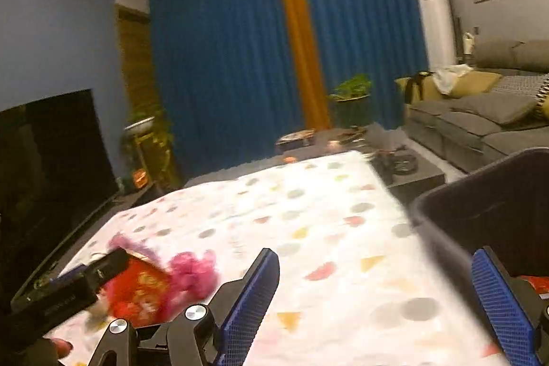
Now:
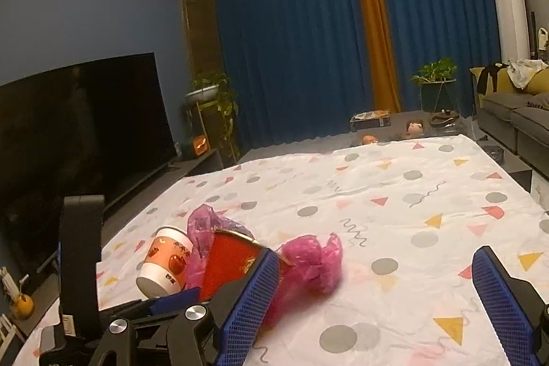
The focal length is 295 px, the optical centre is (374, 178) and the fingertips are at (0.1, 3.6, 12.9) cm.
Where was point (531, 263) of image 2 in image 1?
[372, 265]
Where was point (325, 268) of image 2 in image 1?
[198, 276]
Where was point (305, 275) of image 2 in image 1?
[182, 283]
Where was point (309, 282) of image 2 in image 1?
[189, 289]
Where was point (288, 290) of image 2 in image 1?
[174, 295]
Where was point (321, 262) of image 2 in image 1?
[193, 272]
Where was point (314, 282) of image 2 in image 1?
[192, 289]
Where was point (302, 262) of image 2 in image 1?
[178, 273]
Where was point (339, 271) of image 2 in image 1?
[211, 279]
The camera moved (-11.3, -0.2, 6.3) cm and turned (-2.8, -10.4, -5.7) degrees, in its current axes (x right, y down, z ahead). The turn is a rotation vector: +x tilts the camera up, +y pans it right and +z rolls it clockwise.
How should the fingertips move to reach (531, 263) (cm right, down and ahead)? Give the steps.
In image 1: (372, 265)
Lens distortion: too large to triangulate
Estimated depth ≈ 26.2 cm
Right of the camera ≈ 16.1 cm
Down from the camera ≈ 8.6 cm
From the fingertips = (right, down, depth) - fingertips = (16.1, 8.6, 26.2) - (0.1, 3.6, 12.9) = (16.0, 5.0, 13.3) cm
If I closed now, would that point be between the fingertips? no
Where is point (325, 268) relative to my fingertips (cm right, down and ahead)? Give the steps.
In image 1: (198, 276)
Lens distortion: too large to triangulate
Estimated depth ≈ 26.5 cm
Right of the camera ≈ -4.6 cm
Down from the camera ≈ 8.4 cm
From the fingertips = (right, down, depth) - fingertips = (-4.6, 8.4, 26.5) - (0.1, 3.6, 12.9) = (-4.7, 4.8, 13.6) cm
If I closed now, would that point be between the fingertips? no
